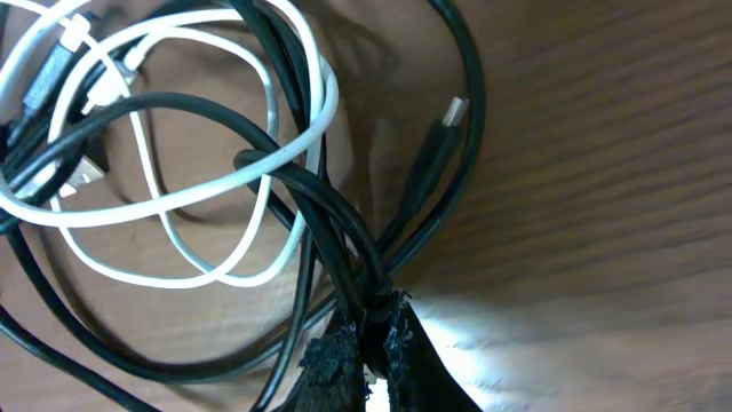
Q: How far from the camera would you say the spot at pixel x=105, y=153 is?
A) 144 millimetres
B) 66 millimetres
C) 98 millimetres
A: A
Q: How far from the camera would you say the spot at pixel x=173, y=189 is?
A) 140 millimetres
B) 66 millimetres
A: A
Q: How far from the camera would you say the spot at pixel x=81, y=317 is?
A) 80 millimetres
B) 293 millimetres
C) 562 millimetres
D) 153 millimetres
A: D
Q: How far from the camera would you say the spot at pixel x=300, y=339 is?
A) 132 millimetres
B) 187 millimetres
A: A
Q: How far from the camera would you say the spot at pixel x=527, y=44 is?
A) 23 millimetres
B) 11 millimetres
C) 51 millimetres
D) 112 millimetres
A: D
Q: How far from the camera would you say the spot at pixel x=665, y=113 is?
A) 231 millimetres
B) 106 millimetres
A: B
